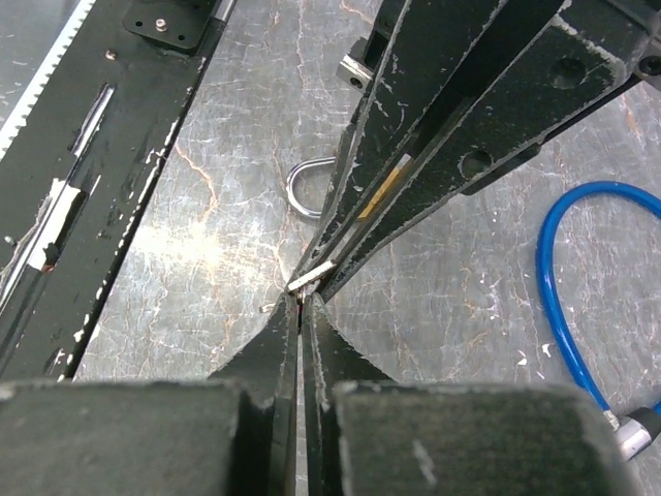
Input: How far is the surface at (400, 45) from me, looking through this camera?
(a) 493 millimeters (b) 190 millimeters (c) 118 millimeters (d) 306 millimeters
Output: (c) 118 millimeters
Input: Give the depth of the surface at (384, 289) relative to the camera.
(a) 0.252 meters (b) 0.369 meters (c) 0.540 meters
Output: (b) 0.369 meters
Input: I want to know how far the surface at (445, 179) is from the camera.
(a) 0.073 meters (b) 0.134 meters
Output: (b) 0.134 meters
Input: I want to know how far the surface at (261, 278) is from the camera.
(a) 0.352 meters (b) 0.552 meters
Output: (a) 0.352 meters
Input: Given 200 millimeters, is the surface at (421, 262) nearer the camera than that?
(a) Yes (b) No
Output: (b) No
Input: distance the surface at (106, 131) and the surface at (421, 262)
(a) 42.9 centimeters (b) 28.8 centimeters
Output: (b) 28.8 centimeters
